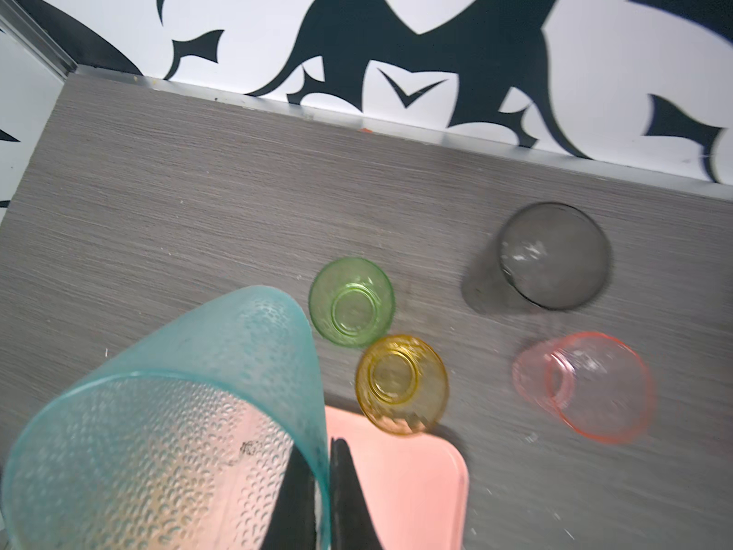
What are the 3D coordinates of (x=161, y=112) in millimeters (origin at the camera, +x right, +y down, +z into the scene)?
(-319, -236, 449)

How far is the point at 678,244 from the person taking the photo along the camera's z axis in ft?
1.334

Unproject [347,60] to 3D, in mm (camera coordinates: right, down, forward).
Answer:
(-25, -253, 390)

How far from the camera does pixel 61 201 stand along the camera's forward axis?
41.9 centimetres

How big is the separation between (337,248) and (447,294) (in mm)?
149

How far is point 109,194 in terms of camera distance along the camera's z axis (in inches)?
16.58

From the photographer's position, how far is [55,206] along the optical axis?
1.369 feet

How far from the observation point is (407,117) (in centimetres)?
45.2

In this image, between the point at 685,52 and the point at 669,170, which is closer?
the point at 685,52

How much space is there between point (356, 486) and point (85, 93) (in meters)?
0.677

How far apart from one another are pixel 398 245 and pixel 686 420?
1.159 ft

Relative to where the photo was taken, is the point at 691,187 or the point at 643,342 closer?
the point at 643,342

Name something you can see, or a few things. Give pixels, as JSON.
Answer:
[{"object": "teal glass", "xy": [180, 418]}]

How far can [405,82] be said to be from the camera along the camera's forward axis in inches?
15.82

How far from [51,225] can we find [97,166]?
10.6 centimetres

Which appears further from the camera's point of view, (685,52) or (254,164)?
(254,164)

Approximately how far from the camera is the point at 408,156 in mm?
431

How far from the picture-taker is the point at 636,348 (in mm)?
380
